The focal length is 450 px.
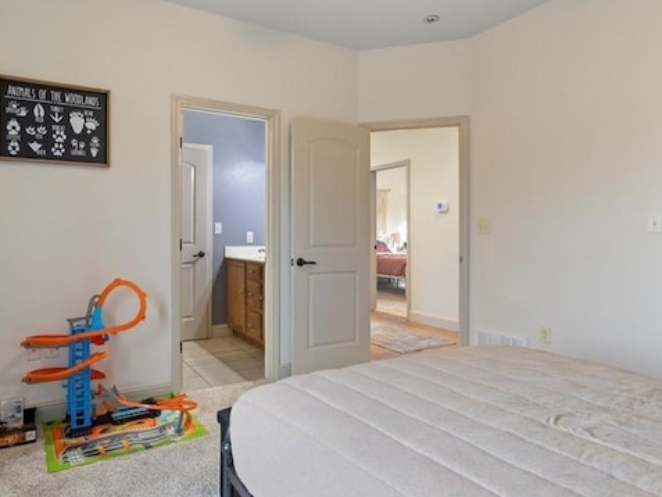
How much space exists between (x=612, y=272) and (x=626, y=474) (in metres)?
2.34

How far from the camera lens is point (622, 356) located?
113 inches

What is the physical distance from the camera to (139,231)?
287cm

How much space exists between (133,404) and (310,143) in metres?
2.21

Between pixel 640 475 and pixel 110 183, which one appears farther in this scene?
pixel 110 183

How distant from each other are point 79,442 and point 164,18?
8.76 feet

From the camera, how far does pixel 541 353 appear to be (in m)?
1.91

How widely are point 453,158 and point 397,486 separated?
5.10 meters

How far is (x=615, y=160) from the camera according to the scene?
9.45 feet

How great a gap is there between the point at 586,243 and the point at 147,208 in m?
2.88

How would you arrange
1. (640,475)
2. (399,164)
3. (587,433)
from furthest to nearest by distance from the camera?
(399,164), (587,433), (640,475)

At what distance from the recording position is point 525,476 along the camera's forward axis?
2.89 feet

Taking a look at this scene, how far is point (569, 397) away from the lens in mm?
1350

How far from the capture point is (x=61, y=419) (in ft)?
8.48

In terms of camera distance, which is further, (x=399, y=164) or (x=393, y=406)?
(x=399, y=164)

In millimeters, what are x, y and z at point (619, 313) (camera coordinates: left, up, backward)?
(-1758, -394, -2887)

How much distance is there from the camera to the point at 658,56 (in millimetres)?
2672

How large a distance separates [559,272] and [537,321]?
15.4 inches

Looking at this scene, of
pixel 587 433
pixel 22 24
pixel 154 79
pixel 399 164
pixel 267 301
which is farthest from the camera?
pixel 399 164

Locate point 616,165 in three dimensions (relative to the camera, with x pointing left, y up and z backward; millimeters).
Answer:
(-1739, 507, -2874)

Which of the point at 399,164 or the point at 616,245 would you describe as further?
the point at 399,164

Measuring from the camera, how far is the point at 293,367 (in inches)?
136

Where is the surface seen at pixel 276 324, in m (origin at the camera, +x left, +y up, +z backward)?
(0.43, -0.59, -3.47)
